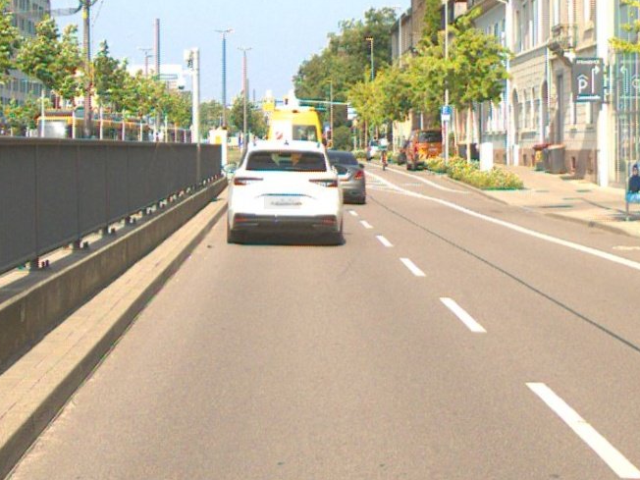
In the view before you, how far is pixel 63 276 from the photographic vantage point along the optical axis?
40.4ft

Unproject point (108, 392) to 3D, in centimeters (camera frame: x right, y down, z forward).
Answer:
(-130, 89, 986)

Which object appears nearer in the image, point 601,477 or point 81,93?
point 601,477

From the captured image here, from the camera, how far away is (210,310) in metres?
14.6

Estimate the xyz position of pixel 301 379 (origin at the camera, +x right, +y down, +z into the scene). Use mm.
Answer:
(-119, 874, 10495)

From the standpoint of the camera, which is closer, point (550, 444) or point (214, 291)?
point (550, 444)

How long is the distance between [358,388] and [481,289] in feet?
24.5

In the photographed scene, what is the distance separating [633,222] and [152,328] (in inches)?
828

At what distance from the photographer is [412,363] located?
1116cm

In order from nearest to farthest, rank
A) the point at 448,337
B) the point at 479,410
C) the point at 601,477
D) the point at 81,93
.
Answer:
1. the point at 601,477
2. the point at 479,410
3. the point at 448,337
4. the point at 81,93

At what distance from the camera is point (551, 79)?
66.7 meters

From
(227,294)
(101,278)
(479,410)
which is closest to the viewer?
(479,410)

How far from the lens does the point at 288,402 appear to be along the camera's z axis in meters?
9.49

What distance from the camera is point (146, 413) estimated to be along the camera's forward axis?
9.08 m

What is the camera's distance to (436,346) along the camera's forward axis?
12.4 m

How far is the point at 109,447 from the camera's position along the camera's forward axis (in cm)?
810

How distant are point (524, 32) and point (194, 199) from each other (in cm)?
4633

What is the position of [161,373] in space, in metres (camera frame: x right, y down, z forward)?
(-1.06, 0.85, 10.72)

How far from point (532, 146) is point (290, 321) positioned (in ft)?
197

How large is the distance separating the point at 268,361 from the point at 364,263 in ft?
31.1

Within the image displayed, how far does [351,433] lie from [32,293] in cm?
324

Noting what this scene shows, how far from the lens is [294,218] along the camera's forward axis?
23.9 m

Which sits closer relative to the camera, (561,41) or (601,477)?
(601,477)
